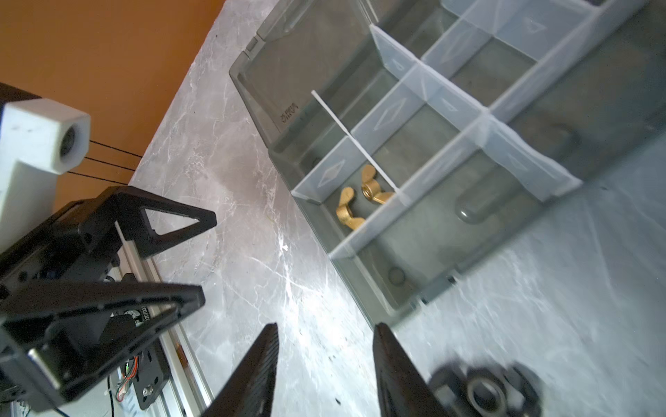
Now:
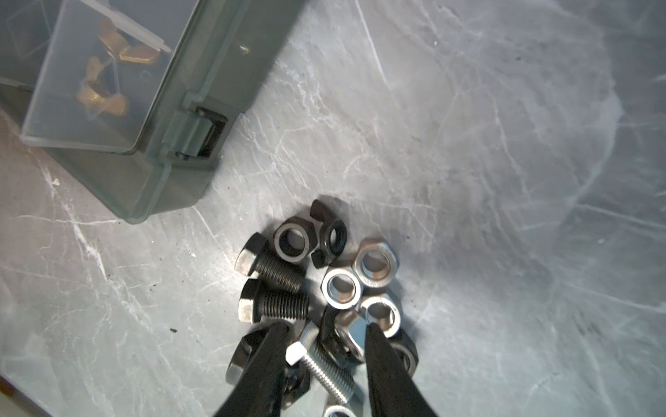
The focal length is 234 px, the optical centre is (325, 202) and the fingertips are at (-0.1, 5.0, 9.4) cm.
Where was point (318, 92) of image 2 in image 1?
[535, 277]
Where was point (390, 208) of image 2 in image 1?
[597, 412]
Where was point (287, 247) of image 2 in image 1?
[477, 397]
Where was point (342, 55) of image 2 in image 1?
[567, 258]
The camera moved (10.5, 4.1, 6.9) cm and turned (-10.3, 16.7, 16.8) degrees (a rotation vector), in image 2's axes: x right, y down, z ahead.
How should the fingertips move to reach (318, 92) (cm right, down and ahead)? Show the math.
In image 1: (535, 277)
Lens distortion: small
Corrected for the turn = (535, 277) rotated by (10.3, -16.7, -16.8) degrees = (438, 182)
Parallax in x = 438 - 318 = 120 px
Pixels from centre = 438 - 325 = 113 px
Depth = (focal length * move right - pixels from centre * move ahead) / parallax = (234 * 10.5 - 113 * 6.9) / 120 = (2457 - 779.7) / 120 = 1677.3 / 120 = 14.0 cm
Right of the camera ≈ -0.4 cm
Down from the camera ≈ -6.2 cm
From the fingertips = (right, down, depth) - fingertips = (-0.4, -6.2, 14.0) - (-0.1, 5.0, 9.4) = (-0.3, -11.2, 4.6) cm
Would closing now pinch that exact spot? no
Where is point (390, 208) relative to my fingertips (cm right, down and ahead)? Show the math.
In image 1: (597, 412)
Lens distortion: small
Corrected for the turn = (597, 412) rotated by (10.3, -16.7, -16.8) degrees = (486, 260)
Parallax in x = 486 - 390 = 96 px
Pixels from centre = 486 - 325 = 161 px
Depth = (focal length * move right - pixels from centre * move ahead) / parallax = (234 * 10.5 - 161 * 6.9) / 96 = (2457 - 1110.9) / 96 = 1346.1 / 96 = 14.0 cm
Right of the camera = (x - centre x) * depth / focal length = (390 - 325) * 14.0 / 234 = 3.9 cm
Down from the camera = (y - centre y) * depth / focal length = (208 - 202) * 14.0 / 234 = 0.4 cm
From the fingertips = (right, down, depth) - fingertips = (3.9, 0.4, 14.0) - (-0.1, 5.0, 9.4) = (4.0, -4.6, 4.6) cm
Would closing now pinch that exact spot? no
